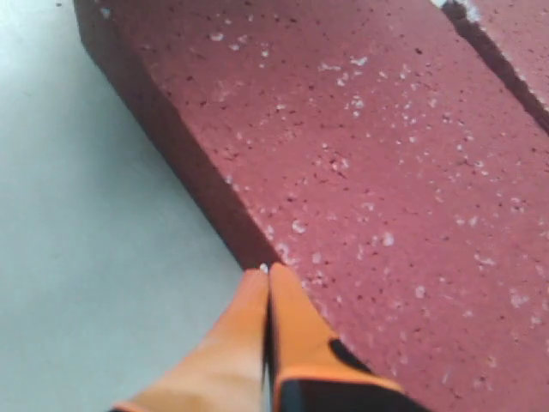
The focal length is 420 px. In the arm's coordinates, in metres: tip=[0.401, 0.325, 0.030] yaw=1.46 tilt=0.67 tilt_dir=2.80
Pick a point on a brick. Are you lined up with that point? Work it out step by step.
Brick: at (344, 137)
Where the gripper would land if lowered vertically: (270, 300)
Offset right in the picture ~ 0.026 m
Offset up in the picture ~ 0.055 m
Picture right, in the arm's axes = (cos(yaw), sin(yaw)) = (cos(1.46), sin(1.46)) = (0.111, 0.994)
Picture up, in the arm's axes = (-sin(yaw), cos(yaw)) = (-0.994, 0.111)
Move = offset right * picture right + offset up * picture up = 0.026 * (0.111, 0.994) + 0.055 * (-0.994, 0.111) = (-0.052, 0.032) m
Goal = tip + move = (0.401, 0.325) + (-0.052, 0.032) = (0.349, 0.357) m
Distance to move = sqrt((-0.052)**2 + 0.032**2) = 0.061 m
Lined up (within 0.02 m)? 0.061 >= 0.02, so no
